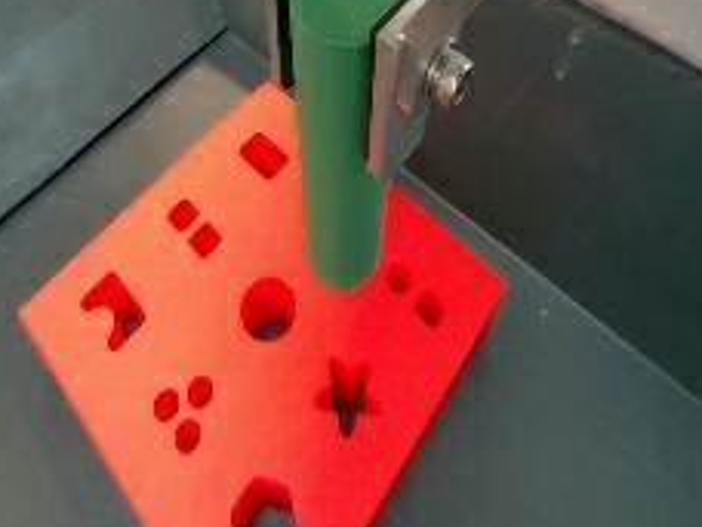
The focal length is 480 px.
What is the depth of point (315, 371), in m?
0.291
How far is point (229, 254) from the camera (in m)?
0.330
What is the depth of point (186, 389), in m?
0.285
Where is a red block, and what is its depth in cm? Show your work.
Pixel: (195, 343)
Edges: (105, 228), (393, 479)
Size in the image = √((393 - 105)² + (479 - 228)²) = 382 px
Actual size ≈ 22.9 cm
Depth = focal length · actual size / size in the image = 480 · 22.9 / 382 = 28.8 cm
